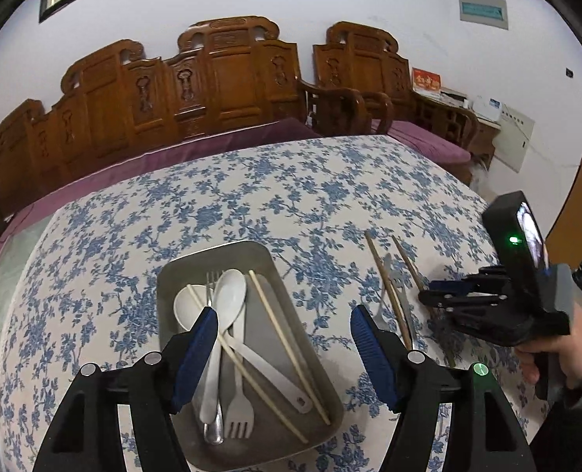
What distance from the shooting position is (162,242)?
334mm

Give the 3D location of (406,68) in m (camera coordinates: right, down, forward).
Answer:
(0.785, -1.145, 1.201)

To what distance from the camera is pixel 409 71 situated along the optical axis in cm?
122.3

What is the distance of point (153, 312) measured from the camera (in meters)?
0.243

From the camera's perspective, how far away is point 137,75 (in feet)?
2.681

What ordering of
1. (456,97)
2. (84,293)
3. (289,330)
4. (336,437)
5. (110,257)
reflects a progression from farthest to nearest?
(456,97), (110,257), (84,293), (289,330), (336,437)

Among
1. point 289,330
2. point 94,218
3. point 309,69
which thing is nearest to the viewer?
point 289,330

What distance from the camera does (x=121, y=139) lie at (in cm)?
92.9

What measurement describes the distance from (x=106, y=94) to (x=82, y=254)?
1.064 m

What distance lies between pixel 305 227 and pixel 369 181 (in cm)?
20.2

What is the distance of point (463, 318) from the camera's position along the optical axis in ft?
0.523

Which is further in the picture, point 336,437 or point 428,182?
point 428,182

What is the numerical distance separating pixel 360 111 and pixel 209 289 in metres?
0.741

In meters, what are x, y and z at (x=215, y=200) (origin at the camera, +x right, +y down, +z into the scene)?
(-0.135, -0.064, 0.414)

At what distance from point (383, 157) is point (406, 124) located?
93.0 cm

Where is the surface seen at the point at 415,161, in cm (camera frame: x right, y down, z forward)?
(33.5, -20.3, 56.3)

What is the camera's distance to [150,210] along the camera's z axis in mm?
400

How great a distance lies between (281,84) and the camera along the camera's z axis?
42.78 inches

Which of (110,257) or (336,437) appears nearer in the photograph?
(336,437)

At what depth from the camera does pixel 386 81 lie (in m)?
1.222

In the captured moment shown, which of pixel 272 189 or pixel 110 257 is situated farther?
pixel 272 189

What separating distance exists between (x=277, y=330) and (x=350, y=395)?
9.8cm

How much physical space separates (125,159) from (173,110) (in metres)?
0.348
